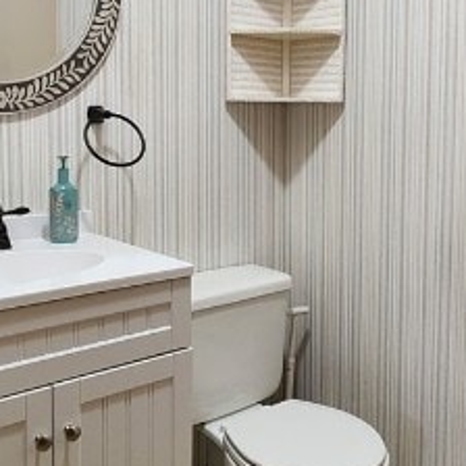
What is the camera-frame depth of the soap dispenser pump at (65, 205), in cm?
176.0
